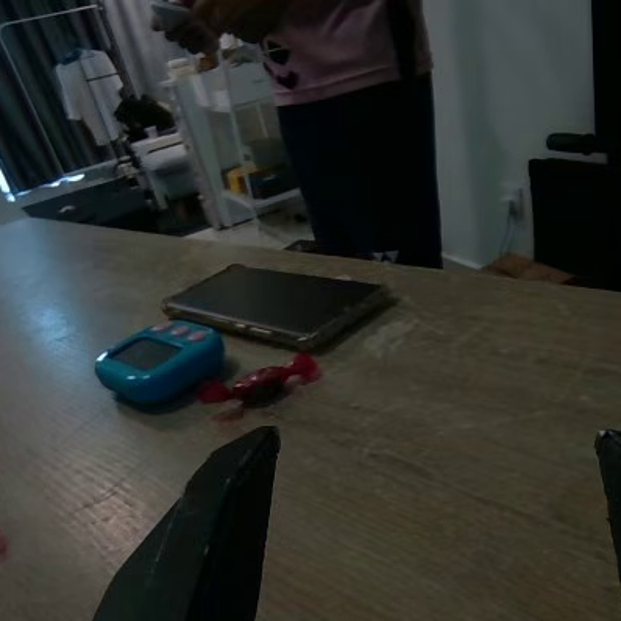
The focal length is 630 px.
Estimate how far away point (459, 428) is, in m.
0.260
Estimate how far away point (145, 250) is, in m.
0.596
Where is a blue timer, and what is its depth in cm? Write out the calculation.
Location: (166, 359)
Opposite edges: (109, 389), (218, 334)
Apparent size = √((218 - 109)² + (389 - 334)²) = 122 px
Actual size ≈ 6.3 cm
Depth = focal length · actual size / apparent size = 630 · 6.3 / 122 = 32.5 cm
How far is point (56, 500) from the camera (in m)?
0.274
